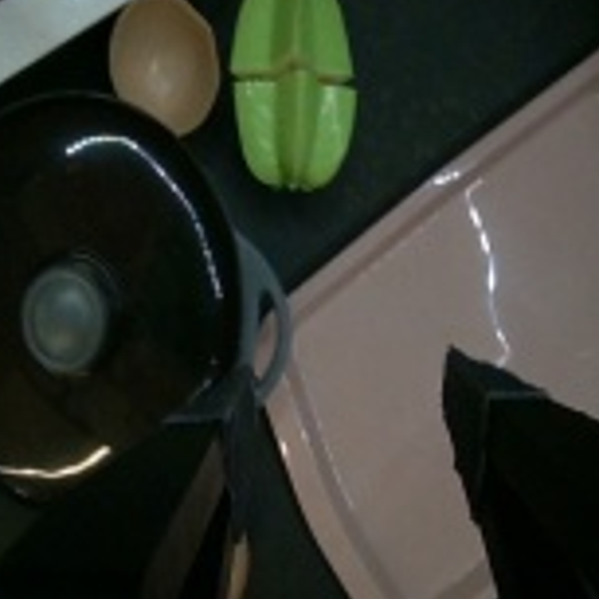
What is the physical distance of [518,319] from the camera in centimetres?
29.5

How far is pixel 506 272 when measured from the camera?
0.293 m

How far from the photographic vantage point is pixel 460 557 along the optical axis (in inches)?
11.60

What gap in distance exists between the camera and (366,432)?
0.288 metres

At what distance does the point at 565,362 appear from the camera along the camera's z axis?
11.73 inches

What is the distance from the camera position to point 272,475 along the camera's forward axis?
283 millimetres

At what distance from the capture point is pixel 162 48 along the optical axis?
25.5 cm

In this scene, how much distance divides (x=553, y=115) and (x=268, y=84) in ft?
0.462

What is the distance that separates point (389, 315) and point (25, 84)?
174 mm

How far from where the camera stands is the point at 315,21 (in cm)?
24.9

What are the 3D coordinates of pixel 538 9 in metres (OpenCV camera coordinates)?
(0.114, -0.103, 0.289)

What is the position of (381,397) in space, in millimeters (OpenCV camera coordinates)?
(39, 35, 288)

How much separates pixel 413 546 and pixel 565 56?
191 millimetres

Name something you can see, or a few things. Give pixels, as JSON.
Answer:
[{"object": "black-lidded pot", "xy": [60, 287]}]
